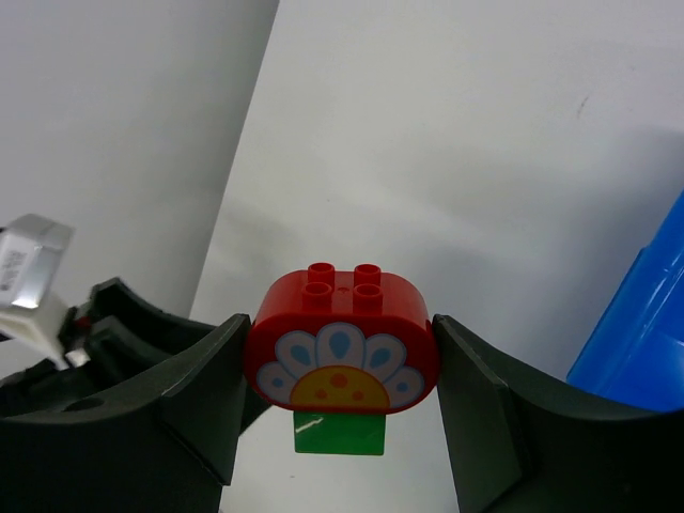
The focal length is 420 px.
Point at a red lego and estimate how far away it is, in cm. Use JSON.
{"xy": [340, 342], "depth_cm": 12.7}
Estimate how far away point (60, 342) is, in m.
0.214
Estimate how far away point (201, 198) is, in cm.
59.3
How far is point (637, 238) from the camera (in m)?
0.239
